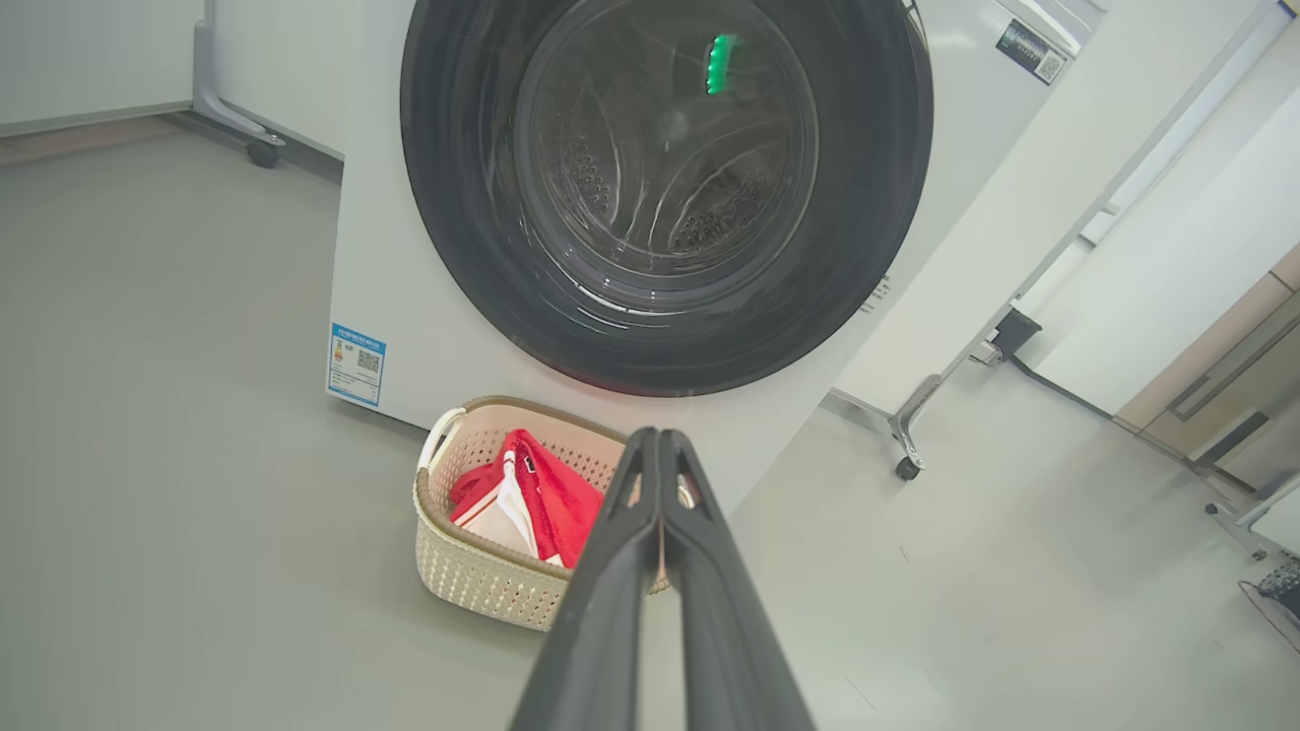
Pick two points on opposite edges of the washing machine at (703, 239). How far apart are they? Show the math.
Physical span ≈ 61.8 cm
Edge pixels: (341, 204), (923, 261)
Apparent span = √((923 - 341)² + (261 - 204)²) = 585 px
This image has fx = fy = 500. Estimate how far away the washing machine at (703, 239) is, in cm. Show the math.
Distance from the camera = focal length × physical span / apparent span = 500 × 61.8 / 585 = 52.8 cm
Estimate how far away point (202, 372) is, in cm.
52.4
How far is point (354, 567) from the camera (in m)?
0.477
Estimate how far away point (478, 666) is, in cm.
48.0
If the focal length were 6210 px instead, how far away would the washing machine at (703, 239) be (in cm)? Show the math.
Distance from the camera = focal length × physical span / apparent span = 6210 × 61.8 / 585 = 656.0 cm
